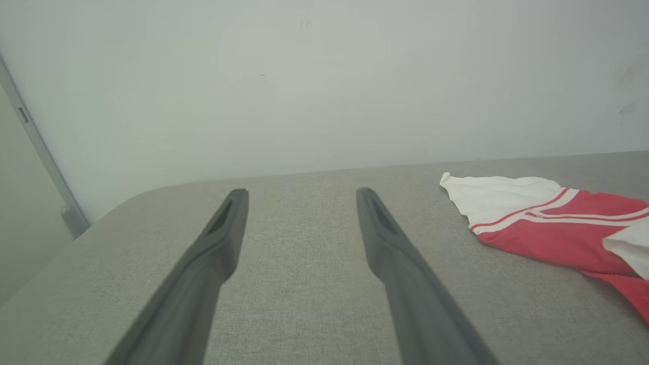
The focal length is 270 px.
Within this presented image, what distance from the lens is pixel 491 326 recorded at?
0.712ft

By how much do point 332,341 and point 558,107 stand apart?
0.754 metres

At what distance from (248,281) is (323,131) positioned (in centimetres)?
45.3

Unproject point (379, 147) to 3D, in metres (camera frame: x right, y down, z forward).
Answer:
(0.134, -0.086, 0.683)

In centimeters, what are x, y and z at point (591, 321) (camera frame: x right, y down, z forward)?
(21.2, 11.0, 21.3)

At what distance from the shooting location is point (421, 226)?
0.325 m

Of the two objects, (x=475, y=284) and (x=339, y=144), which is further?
(x=339, y=144)

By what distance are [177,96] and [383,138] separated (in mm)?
498

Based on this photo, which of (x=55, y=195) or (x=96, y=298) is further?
(x=55, y=195)

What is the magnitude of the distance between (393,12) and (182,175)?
2.093ft

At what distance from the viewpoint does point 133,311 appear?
25.2 cm

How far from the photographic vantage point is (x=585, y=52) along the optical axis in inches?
22.93

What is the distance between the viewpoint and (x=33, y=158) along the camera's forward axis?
62.7cm

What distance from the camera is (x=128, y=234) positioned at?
1.224 ft

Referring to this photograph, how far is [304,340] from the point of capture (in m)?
0.218

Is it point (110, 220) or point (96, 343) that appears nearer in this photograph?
point (96, 343)

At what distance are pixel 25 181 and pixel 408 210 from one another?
88.7cm

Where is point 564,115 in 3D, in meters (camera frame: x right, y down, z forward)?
(0.571, -0.159, 0.651)

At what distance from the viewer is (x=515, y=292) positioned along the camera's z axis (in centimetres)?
24.0

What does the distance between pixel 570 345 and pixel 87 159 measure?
0.974 m

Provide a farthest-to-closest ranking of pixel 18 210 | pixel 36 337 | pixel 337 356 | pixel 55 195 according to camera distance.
pixel 55 195
pixel 18 210
pixel 36 337
pixel 337 356

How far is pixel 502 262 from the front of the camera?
26.9cm

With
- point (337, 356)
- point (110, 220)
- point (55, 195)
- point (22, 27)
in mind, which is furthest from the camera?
point (55, 195)
